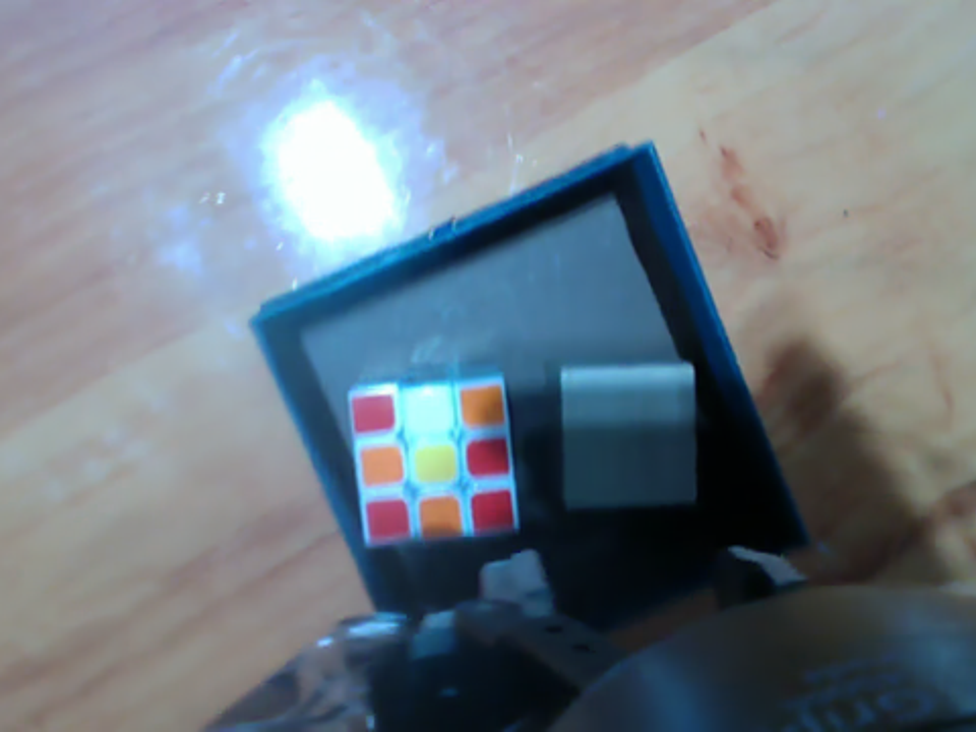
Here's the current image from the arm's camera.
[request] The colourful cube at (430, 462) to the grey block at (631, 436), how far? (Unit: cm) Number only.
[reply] 7.3
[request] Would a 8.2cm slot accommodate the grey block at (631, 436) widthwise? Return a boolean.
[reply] True
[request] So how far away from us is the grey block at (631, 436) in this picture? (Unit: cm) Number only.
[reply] 33.2
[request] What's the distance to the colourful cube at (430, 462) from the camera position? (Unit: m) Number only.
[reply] 0.322
